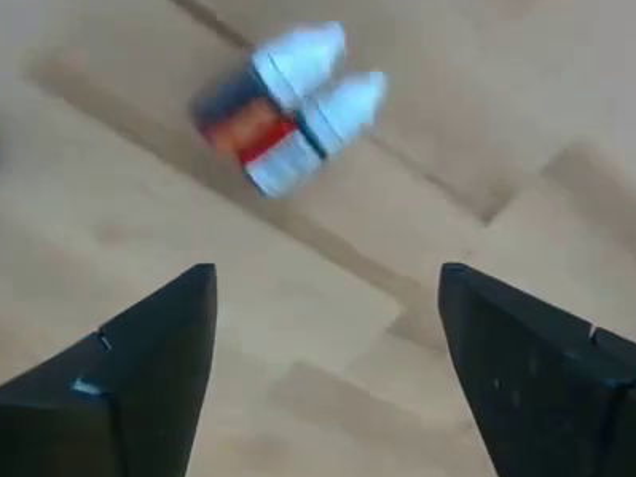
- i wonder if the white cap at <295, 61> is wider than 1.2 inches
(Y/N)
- N
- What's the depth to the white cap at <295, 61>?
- 6.1 inches
